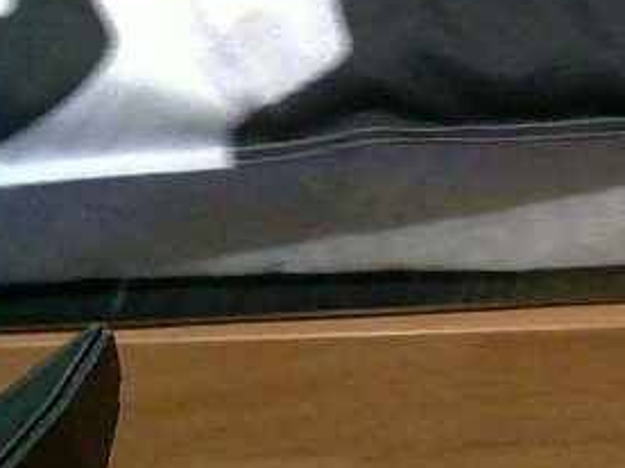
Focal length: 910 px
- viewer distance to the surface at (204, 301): 24.9 cm
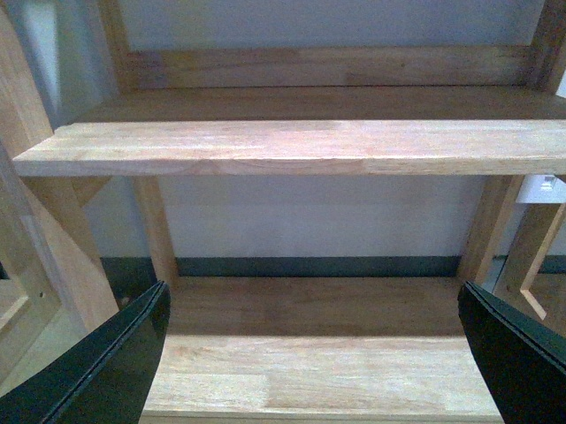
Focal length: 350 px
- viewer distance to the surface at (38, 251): 35.1 cm
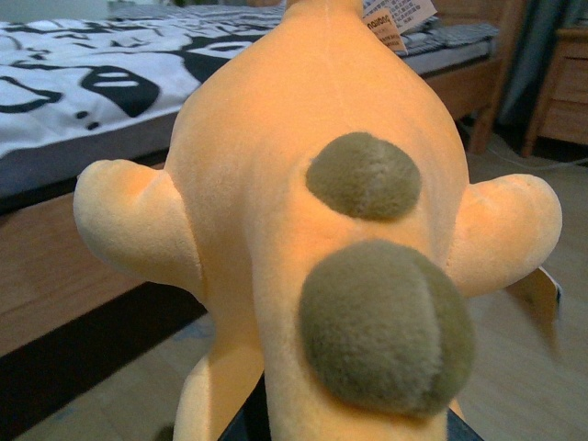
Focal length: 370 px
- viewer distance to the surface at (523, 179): 13.5 cm
